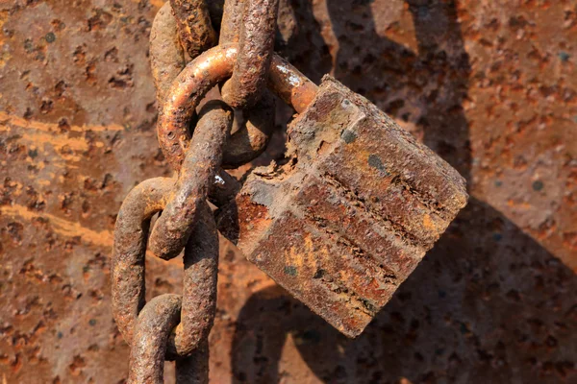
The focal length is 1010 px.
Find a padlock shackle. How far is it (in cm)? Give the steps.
Location: (211, 78)
Opposite edges: (159, 116), (295, 68)
Apparent span = √((295 − 159)² + (116 − 68)²) = 144 px
Physical span ≈ 3.8 cm
Depth = focal length × physical span ÷ apparent span = 1010 × 3.8 ÷ 144 = 26.7 cm
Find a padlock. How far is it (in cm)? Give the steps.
Location: (328, 194)
Opposite edges: (187, 67), (412, 269)
Apparent span = √((412 − 187)² + (269 − 67)²) = 302 px
Physical span ≈ 8.2 cm
Depth = focal length × physical span ÷ apparent span = 1010 × 8.2 ÷ 302 = 27.4 cm
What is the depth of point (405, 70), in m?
0.338
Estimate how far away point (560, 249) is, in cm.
34.5
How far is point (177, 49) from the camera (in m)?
0.278
